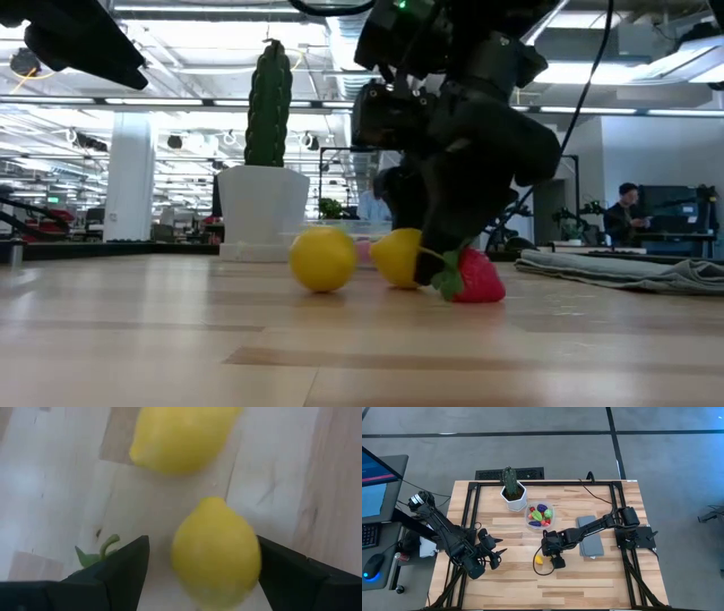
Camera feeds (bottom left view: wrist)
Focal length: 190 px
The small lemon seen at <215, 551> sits 2.8cm from the gripper's fingertips.
